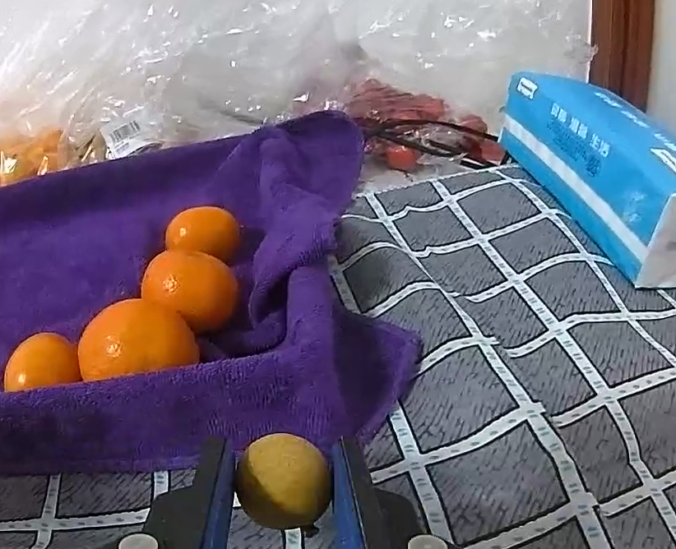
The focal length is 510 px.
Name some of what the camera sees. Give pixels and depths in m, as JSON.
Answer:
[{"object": "purple towel", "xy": [76, 431], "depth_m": 0.145}, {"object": "blue tissue pack", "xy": [627, 176], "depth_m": 0.215}, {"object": "round yellow fruit", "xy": [281, 480], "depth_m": 0.103}]

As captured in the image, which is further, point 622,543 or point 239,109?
point 239,109

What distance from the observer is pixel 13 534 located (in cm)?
13.1

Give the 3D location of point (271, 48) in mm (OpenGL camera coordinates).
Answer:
(-41, 154, -317)

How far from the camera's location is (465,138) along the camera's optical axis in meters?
0.36

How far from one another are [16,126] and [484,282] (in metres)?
0.39

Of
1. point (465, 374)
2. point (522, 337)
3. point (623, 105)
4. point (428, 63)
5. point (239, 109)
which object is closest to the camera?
point (465, 374)

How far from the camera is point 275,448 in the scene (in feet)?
0.36

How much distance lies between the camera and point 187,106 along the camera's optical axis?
13.71 inches

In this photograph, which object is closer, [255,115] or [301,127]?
[301,127]

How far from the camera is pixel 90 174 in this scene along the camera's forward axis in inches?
11.82

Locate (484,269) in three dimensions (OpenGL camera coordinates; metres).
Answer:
(0.072, 0.003, -0.242)

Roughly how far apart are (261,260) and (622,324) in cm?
15.9

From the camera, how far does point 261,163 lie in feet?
0.93

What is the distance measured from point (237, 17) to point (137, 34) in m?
0.10

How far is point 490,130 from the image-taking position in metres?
0.39

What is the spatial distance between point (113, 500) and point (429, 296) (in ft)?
0.48

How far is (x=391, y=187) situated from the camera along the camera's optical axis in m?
0.32
